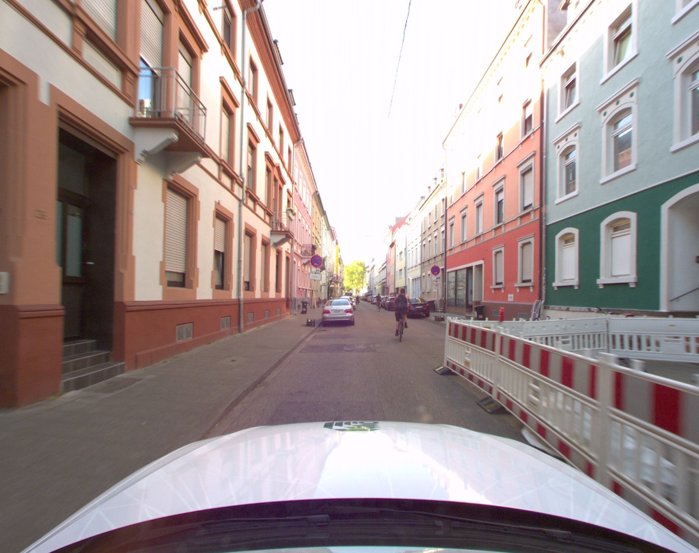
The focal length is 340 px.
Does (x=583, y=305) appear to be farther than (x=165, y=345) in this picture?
Yes

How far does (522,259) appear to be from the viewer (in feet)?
52.5

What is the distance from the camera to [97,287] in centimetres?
582

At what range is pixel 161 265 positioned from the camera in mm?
6999

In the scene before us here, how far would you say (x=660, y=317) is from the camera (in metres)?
7.39

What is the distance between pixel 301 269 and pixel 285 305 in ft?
21.8

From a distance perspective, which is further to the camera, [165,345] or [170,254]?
[170,254]

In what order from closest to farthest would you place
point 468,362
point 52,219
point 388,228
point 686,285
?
point 52,219
point 468,362
point 686,285
point 388,228

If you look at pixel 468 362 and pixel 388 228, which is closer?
pixel 468 362

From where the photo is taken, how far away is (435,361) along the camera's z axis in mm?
7674

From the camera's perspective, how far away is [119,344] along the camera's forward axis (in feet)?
19.0

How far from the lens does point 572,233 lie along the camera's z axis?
1257cm

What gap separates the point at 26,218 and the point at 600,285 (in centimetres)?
1368

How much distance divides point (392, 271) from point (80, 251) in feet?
197

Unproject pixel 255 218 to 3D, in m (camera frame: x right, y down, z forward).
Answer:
(-3.89, -2.33, 13.94)

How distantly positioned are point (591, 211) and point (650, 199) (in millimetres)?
2182

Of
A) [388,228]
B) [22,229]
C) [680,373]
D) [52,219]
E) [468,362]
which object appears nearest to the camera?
[22,229]

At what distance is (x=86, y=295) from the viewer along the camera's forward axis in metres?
5.77

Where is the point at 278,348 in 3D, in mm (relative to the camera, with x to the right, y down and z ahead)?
(-1968, 1959, 9182)

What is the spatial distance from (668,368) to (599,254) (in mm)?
4821

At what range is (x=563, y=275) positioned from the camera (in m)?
13.0

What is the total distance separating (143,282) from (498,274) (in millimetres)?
17153

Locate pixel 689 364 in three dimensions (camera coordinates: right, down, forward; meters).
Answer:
(7.35, 1.88, 7.29)
